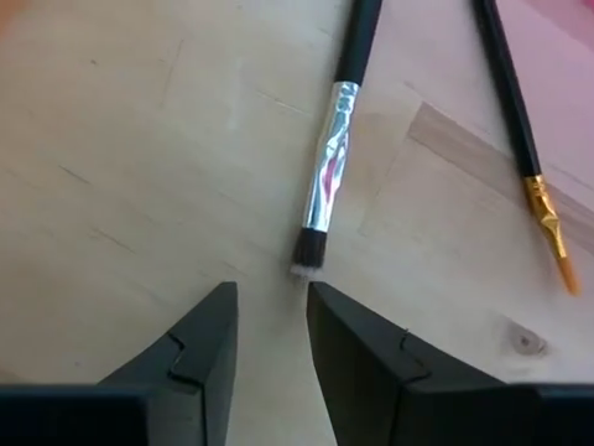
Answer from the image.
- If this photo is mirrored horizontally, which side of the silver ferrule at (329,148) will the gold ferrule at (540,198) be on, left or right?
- Left
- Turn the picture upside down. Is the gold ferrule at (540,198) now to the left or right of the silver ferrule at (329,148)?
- Left
